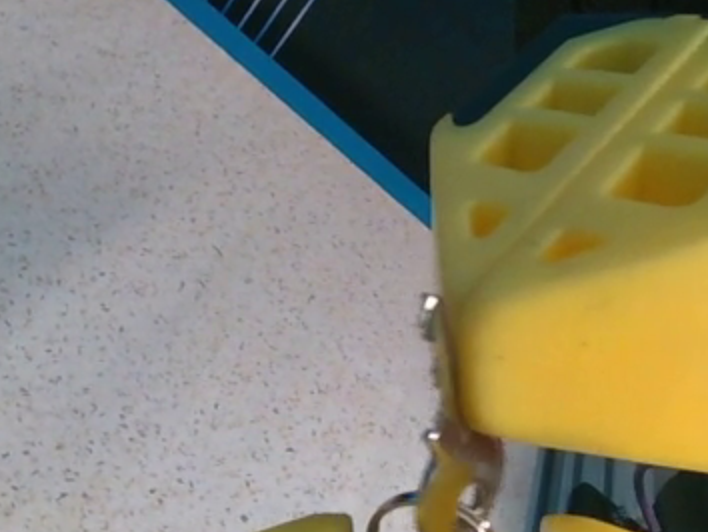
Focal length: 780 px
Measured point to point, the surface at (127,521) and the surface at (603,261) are 30 cm apart.
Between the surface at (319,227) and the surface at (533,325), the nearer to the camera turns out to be the surface at (533,325).
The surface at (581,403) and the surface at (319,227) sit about 48 cm from each other.
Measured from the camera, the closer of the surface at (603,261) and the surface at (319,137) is the surface at (603,261).
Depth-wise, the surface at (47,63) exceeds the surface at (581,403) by 42 cm.
